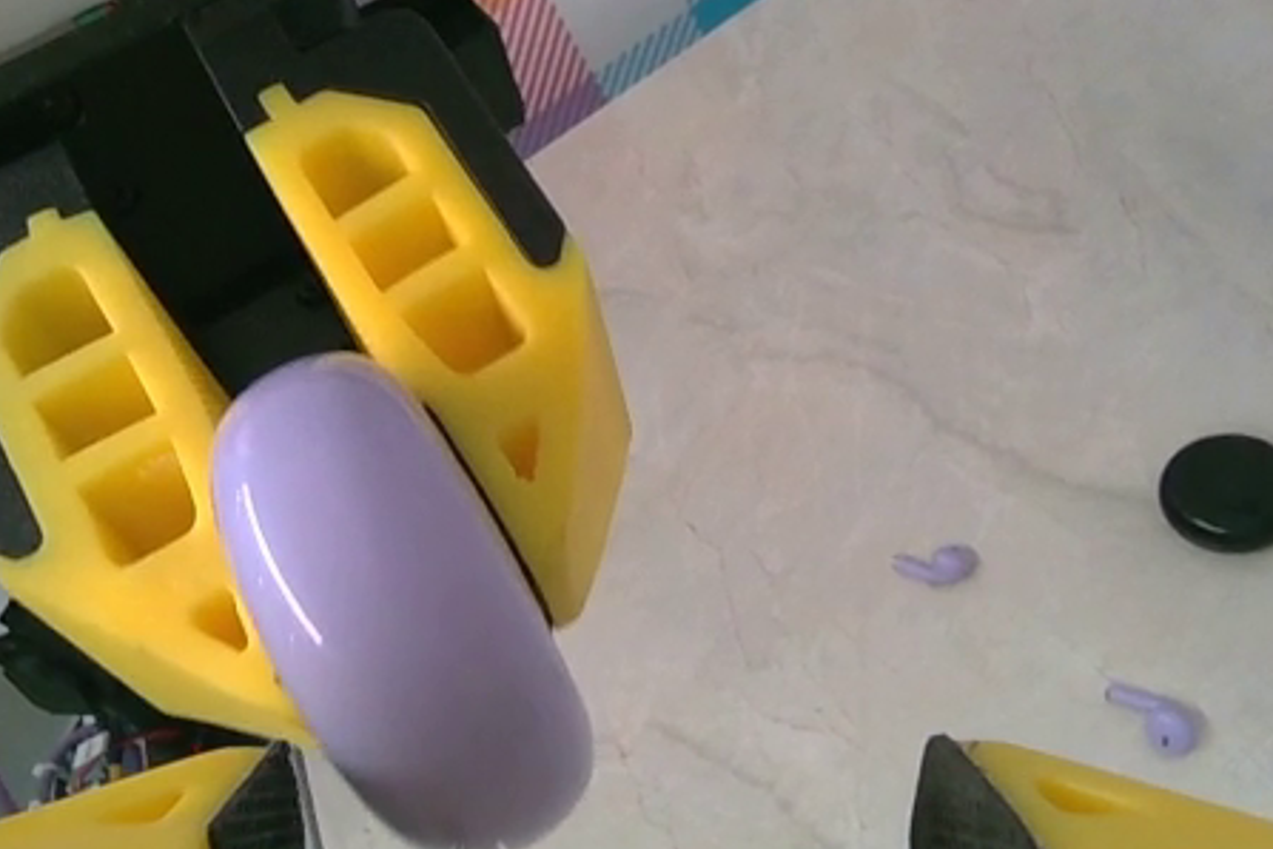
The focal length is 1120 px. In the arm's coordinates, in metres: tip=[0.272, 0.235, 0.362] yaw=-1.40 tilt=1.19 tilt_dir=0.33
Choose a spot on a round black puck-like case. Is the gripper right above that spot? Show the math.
Round black puck-like case: pixel (1228, 491)
Going straight down, the gripper lands: below the picture
Offset right in the picture ~ 0.122 m
Offset up in the picture ~ 0.207 m
Picture right, in the arm's axes = (cos(yaw), sin(yaw)) = (cos(-1.40), sin(-1.40)) = (0.170, -0.985)
Picture up, in the arm's axes = (-sin(yaw), cos(yaw)) = (0.985, 0.170)
Move = offset right * picture right + offset up * picture up = 0.122 * (0.170, -0.985) + 0.207 * (0.985, 0.170) = (0.225, -0.085) m
New position = tip + move = (0.272, 0.235) + (0.225, -0.085) = (0.497, 0.150) m
Length of the move = sqrt(0.225**2 + (-0.085)**2) = 0.241 m
Lined up (within 0.02 m)? 0.241 >= 0.02, so no
